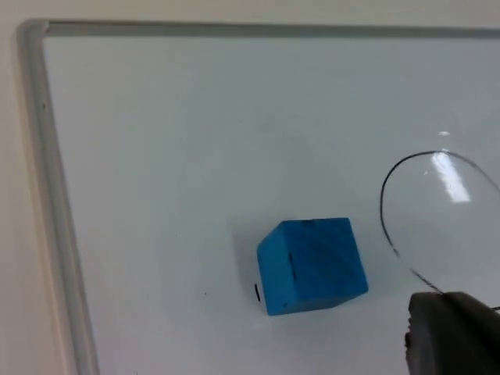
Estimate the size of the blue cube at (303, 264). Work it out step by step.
Physical span ≈ 6.8 cm
Edges: (260, 272), (359, 255)
Span in the image = √((359 − 260)² + (272 − 255)²) = 100 px
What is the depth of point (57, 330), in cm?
28.0
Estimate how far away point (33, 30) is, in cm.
37.6
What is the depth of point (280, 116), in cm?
40.9
